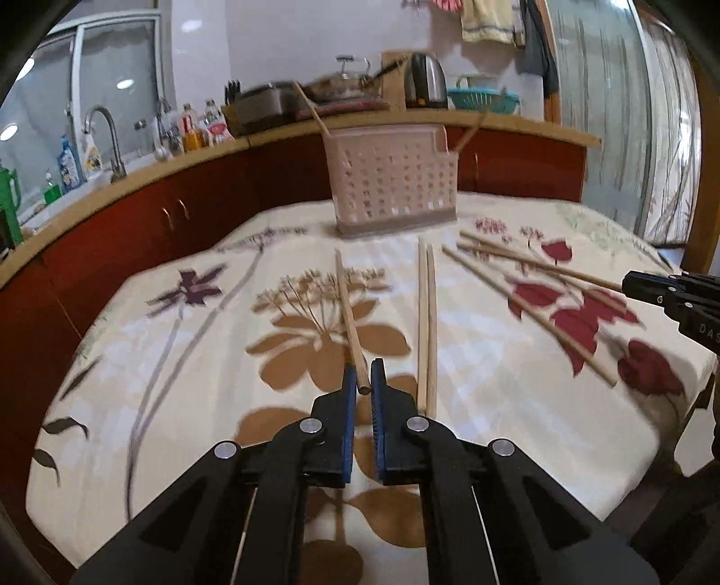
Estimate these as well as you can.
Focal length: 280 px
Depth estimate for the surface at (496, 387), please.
Roughly 164 mm.
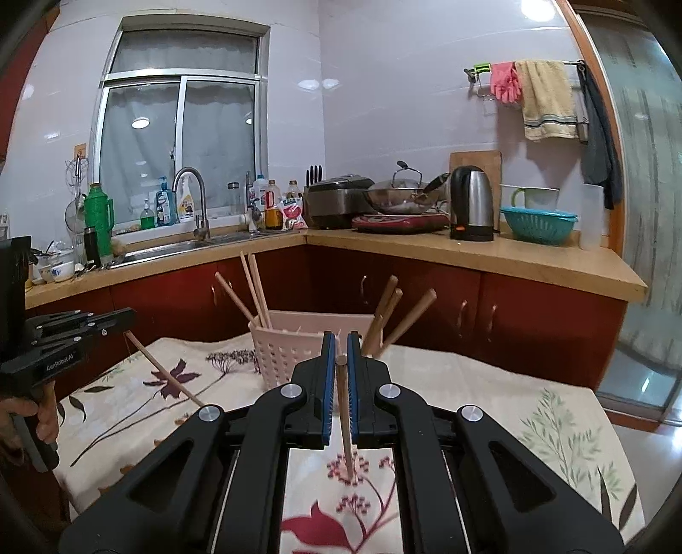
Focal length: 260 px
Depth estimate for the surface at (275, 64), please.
Roughly 1329 mm.
